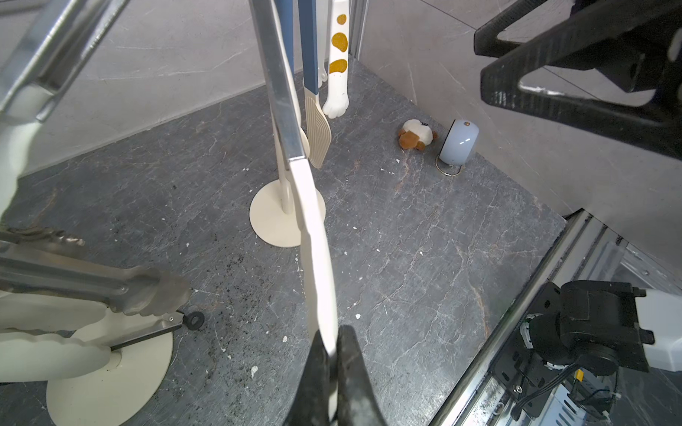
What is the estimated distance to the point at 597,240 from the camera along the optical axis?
1.684 ft

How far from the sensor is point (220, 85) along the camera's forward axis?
1.973 ft

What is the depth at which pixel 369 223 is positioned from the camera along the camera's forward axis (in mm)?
475

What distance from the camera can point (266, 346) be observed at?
0.356 metres

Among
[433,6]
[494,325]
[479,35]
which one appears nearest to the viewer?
[479,35]

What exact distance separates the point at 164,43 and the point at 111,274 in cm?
49.6

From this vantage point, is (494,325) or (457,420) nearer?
(457,420)

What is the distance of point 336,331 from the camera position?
82mm

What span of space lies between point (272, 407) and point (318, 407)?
1.095ft

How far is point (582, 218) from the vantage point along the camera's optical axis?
1.765ft

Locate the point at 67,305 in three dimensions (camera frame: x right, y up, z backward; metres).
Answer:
(-0.199, -0.062, -0.178)

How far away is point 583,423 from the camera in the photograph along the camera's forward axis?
356 millimetres

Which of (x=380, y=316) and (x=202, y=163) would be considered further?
(x=202, y=163)

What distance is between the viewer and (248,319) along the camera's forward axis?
1.215 ft

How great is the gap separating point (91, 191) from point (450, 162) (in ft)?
2.292

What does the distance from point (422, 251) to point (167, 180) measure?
0.499m

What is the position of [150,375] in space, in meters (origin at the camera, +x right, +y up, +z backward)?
(-0.247, -0.196, -0.324)

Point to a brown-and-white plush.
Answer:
(416, 135)
